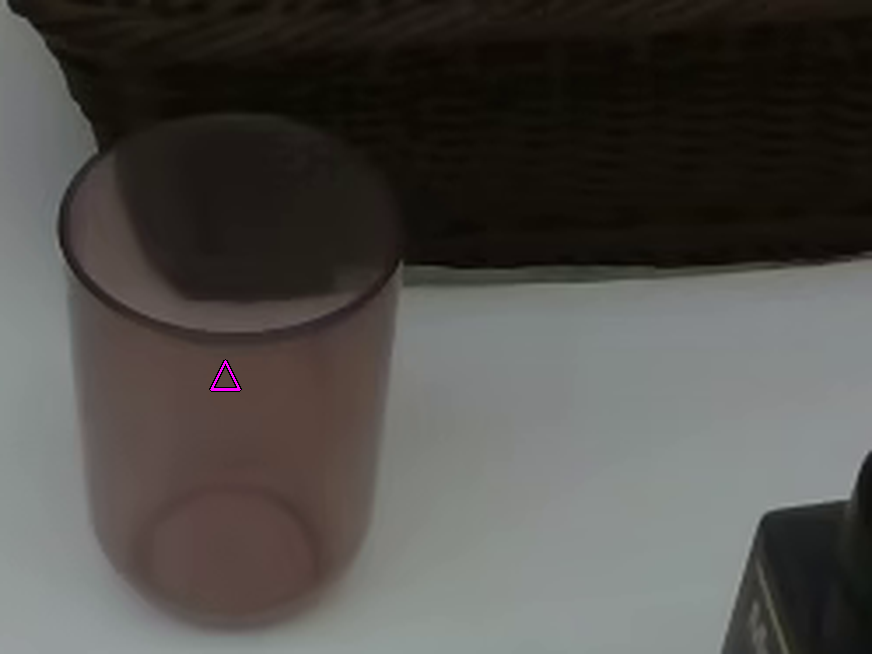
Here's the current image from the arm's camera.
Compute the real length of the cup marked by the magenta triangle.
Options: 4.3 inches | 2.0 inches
4.3 inches
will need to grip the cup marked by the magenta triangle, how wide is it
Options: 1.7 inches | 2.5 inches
2.5 inches
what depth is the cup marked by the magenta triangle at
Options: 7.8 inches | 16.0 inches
16.0 inches
